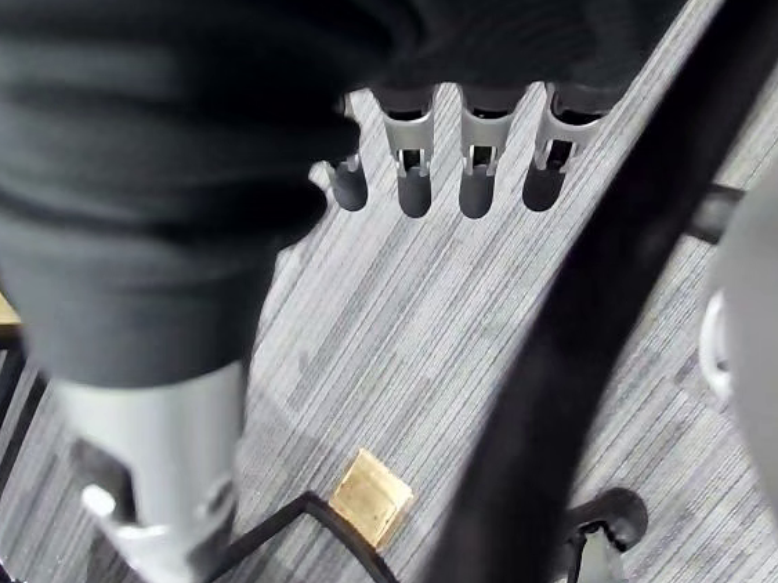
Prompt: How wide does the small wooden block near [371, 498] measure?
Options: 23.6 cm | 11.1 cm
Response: 11.1 cm

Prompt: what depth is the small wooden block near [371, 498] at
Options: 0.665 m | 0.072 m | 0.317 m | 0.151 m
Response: 0.665 m

